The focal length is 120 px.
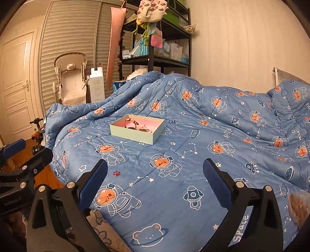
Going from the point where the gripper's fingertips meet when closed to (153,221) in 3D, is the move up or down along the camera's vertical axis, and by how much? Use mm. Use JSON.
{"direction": "down", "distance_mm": 150}

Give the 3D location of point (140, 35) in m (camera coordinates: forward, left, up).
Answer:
(1.847, 0.287, 1.744)

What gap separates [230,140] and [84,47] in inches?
78.36

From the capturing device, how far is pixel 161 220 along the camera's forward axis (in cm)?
17.7

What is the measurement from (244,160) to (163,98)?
52.9cm

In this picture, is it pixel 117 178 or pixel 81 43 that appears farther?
pixel 81 43

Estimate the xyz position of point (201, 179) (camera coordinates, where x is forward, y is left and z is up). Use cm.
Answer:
(27.8, -12.7, -14.7)

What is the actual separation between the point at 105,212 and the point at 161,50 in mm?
1294

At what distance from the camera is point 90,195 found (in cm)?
7.0

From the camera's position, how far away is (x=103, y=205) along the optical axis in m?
0.197

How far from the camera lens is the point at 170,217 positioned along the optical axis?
0.602ft

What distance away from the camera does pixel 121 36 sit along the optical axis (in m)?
1.032

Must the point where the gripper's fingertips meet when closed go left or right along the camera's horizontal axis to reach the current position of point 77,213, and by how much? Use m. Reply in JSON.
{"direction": "left", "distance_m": 0.042}

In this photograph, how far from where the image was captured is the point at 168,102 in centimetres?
68.5

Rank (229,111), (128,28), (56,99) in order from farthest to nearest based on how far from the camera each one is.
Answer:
(56,99), (128,28), (229,111)

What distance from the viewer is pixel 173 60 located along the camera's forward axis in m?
1.145

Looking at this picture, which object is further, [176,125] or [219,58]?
[219,58]

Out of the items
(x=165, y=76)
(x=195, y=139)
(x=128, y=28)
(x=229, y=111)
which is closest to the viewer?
(x=195, y=139)

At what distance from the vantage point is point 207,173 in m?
0.099

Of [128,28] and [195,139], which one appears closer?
[195,139]

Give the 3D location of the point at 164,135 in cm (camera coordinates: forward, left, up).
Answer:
(50.8, -4.1, -4.2)

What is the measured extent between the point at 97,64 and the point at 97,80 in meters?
1.047

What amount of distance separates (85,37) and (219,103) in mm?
1917

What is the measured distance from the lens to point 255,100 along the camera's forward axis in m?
0.515

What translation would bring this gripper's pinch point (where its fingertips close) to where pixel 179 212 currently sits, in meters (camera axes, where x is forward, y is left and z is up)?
(0.064, -0.051, -0.143)

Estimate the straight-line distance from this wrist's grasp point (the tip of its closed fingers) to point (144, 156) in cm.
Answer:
25.7

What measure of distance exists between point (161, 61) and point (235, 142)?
0.947 metres
